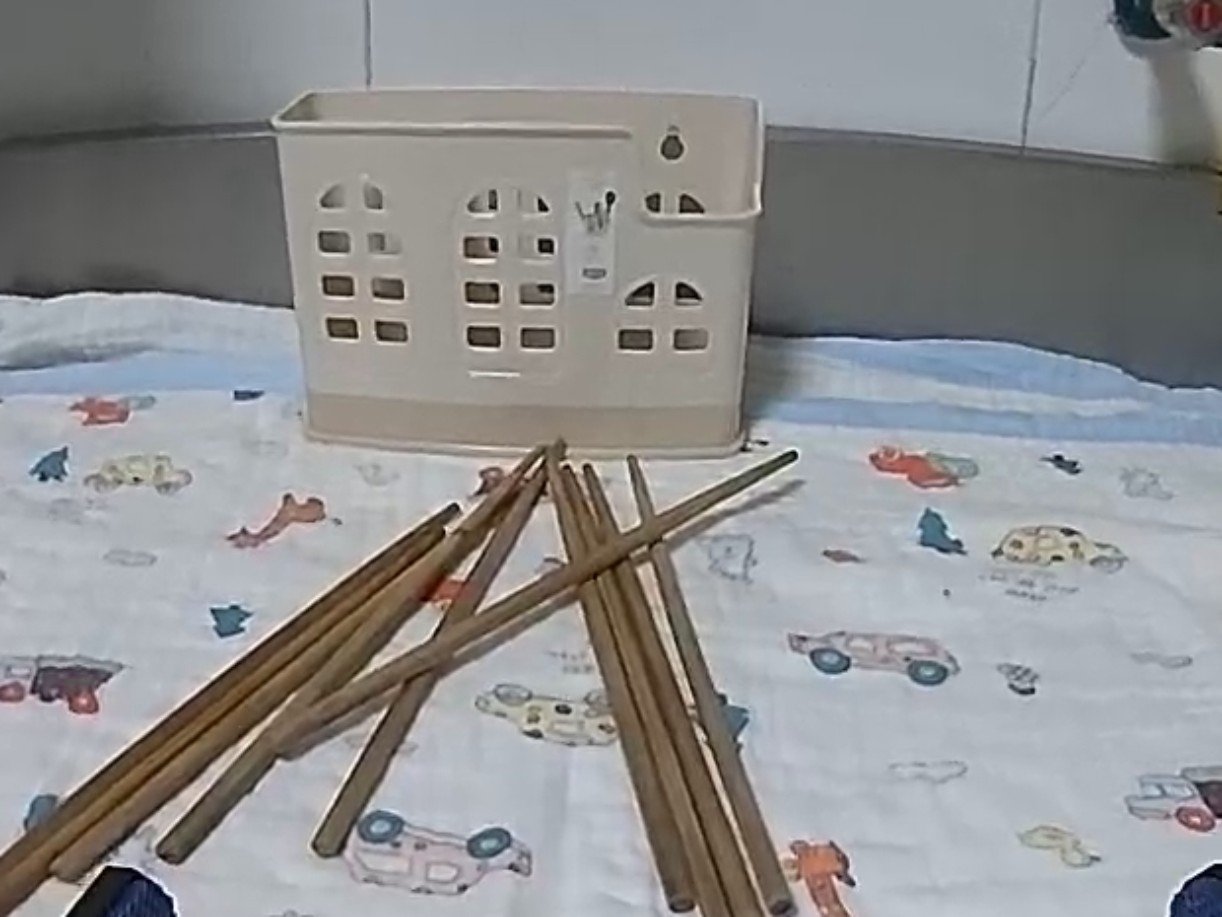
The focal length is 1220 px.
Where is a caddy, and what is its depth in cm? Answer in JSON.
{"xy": [523, 273], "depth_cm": 46.6}
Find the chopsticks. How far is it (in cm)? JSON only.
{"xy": [464, 645], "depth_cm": 39.0}
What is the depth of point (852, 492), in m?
0.49
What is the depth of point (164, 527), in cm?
45.5
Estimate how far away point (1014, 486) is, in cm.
50.5
